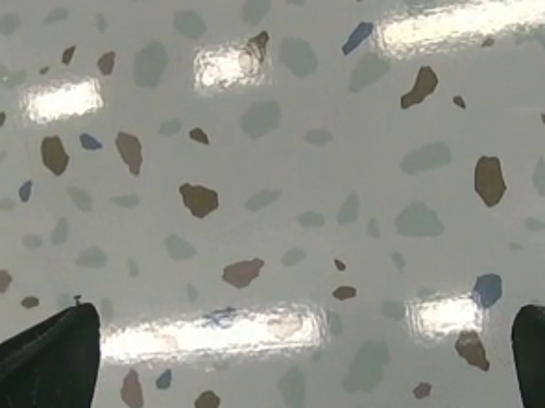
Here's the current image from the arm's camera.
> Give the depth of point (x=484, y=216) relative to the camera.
29.4 centimetres
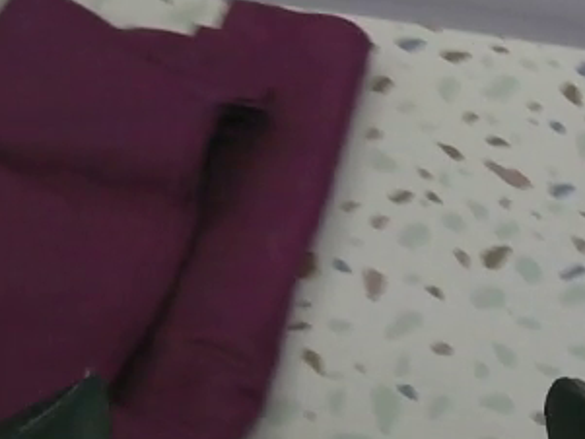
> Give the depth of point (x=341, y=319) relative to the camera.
42.7 centimetres
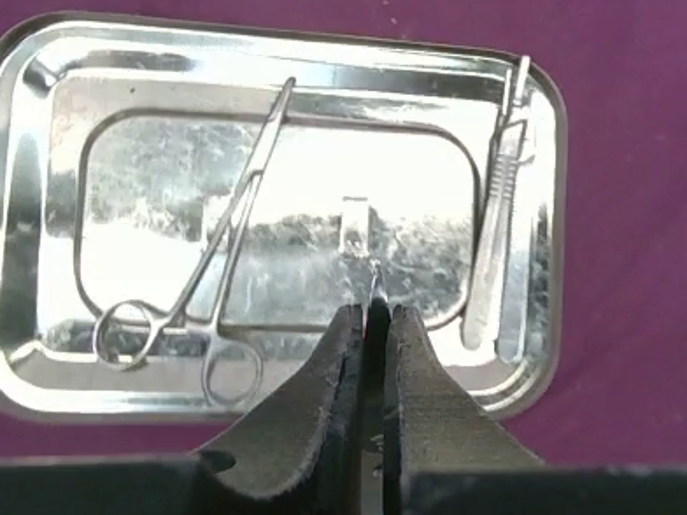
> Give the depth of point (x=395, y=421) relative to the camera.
8.7 centimetres
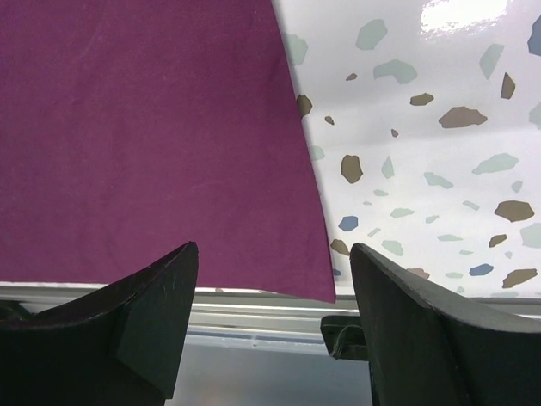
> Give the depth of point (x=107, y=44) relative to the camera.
17.5 centimetres
